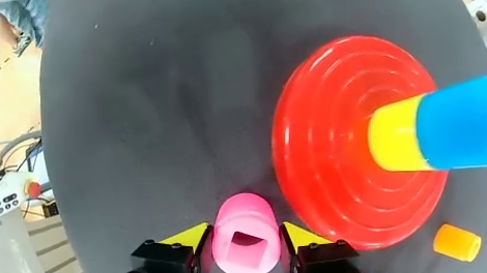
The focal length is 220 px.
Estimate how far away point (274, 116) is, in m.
0.15
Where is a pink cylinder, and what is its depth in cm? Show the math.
Position in the image: (245, 242)
Edge pixels: (213, 236), (278, 236)
Span in pixels = 278 - 213 = 65 px
Physical span: about 3.0 cm
Depth = focal length * physical span / span in pixels = 220 * 3.0 / 65 = 10.2 cm
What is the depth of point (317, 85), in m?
0.14
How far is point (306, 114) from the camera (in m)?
0.13
